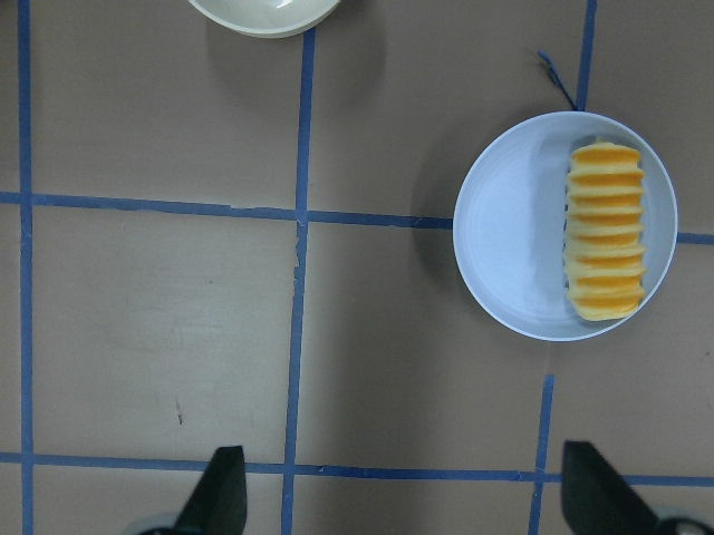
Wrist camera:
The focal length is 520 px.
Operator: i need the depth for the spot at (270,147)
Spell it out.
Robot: Forty-six centimetres
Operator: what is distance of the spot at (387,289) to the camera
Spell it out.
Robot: Forty-eight centimetres
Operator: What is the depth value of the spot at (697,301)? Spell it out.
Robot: Fifty centimetres
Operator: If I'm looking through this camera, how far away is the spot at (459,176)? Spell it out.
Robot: Forty-seven centimetres
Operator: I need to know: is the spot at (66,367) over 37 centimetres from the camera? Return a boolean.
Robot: True
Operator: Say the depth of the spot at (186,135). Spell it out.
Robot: Forty-five centimetres
